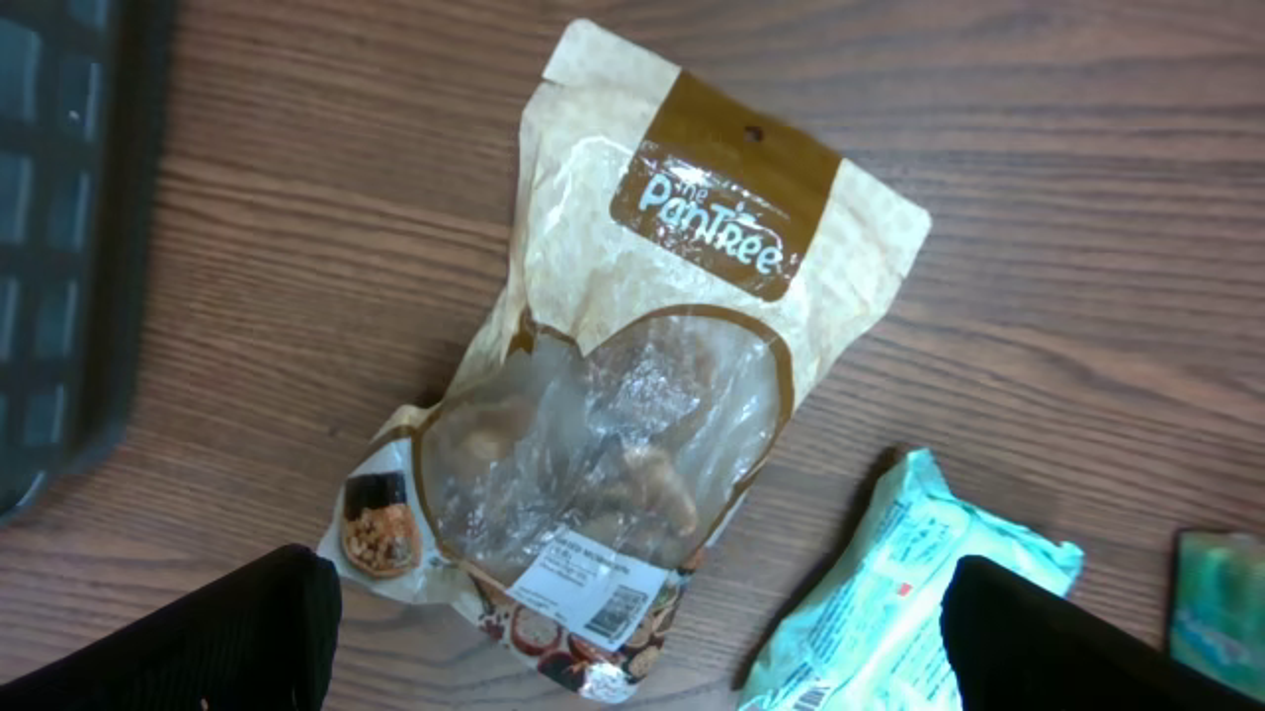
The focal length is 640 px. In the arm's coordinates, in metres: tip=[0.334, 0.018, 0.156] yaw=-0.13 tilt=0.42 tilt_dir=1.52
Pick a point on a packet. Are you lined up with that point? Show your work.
Packet: at (714, 247)
Where the gripper would land: (643, 439)
Gap right in the picture ~ 0.024 m
Gap up in the picture ~ 0.067 m
Picture right, in the arm's axes = (cos(yaw), sin(yaw)) = (cos(-0.13), sin(-0.13)) = (0.992, -0.130)
Picture up, in the arm's axes = (-sin(yaw), cos(yaw)) = (0.130, 0.992)
Move = gap right * picture right + gap up * picture up = 0.024 * (0.992, -0.130) + 0.067 * (0.130, 0.992) = (0.033, 0.063) m
Target = tip + move = (0.334, 0.018) + (0.033, 0.063) = (0.367, 0.081) m
Length of the move = sqrt(0.033**2 + 0.063**2) = 0.071 m
Lined up (within 0.02 m)? 0.071 >= 0.02, so no
